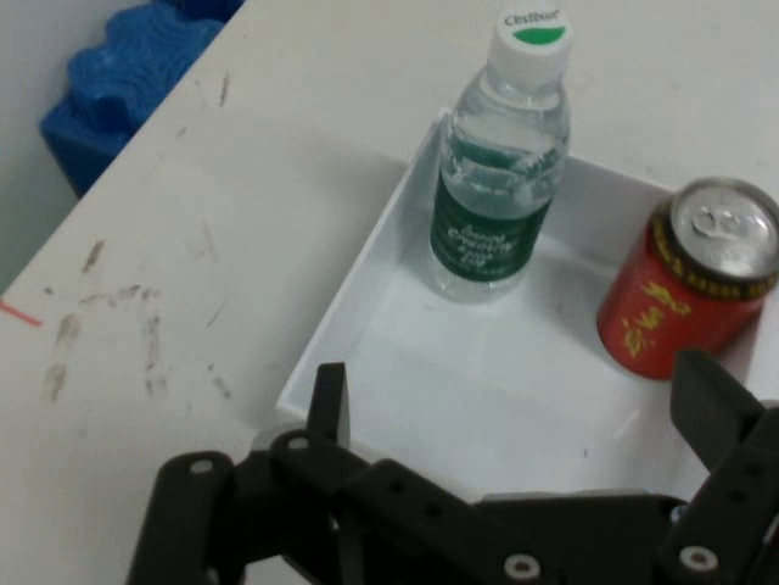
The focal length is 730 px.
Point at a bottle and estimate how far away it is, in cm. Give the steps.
Pixel: (504, 140)
Edges: (443, 135), (562, 167)
Apparent size = sqrt((562 - 443)^2 + (167 - 135)^2) = 123 px
True size ≈ 5.7 cm
Distance from the camera = focal length * true size / apparent size = 730 * 5.7 / 123 = 33.8 cm
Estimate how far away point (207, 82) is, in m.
0.527
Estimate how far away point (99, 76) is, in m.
0.590
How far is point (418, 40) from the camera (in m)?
0.556
